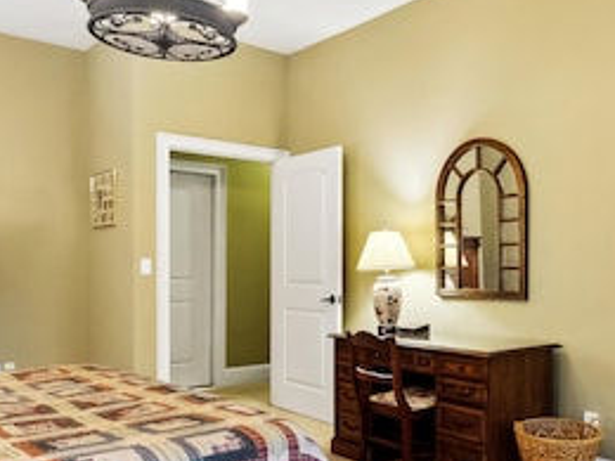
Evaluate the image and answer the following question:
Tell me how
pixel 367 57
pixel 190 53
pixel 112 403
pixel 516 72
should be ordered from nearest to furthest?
pixel 112 403
pixel 190 53
pixel 516 72
pixel 367 57

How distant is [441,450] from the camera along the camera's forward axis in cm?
324

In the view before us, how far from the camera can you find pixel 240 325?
6.83 metres

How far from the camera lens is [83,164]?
567 cm

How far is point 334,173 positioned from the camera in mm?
4857

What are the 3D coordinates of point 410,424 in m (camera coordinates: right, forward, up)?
(0.52, 3.28, -0.97)

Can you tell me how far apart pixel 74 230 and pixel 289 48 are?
220cm

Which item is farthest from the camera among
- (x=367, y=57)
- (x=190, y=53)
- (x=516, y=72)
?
(x=367, y=57)

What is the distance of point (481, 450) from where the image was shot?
3.02 metres

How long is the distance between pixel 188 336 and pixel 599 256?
4385 millimetres

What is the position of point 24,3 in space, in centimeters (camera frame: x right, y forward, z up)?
(-175, 489, 143)

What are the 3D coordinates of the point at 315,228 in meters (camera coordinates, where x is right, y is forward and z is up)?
(0.09, 5.03, 0.01)

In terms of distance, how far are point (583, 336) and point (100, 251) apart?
3.72 m

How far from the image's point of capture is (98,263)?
5544mm

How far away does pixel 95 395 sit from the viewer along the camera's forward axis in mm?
2521

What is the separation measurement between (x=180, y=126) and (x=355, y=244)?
149 centimetres

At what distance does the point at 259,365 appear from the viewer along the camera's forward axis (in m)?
6.90

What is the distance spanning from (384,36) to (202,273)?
309cm

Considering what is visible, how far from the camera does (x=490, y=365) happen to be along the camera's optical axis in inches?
119

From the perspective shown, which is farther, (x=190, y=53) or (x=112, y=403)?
(x=190, y=53)

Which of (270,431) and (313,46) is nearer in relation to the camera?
(270,431)

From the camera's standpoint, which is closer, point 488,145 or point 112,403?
point 112,403

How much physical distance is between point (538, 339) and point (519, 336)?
0.13 m
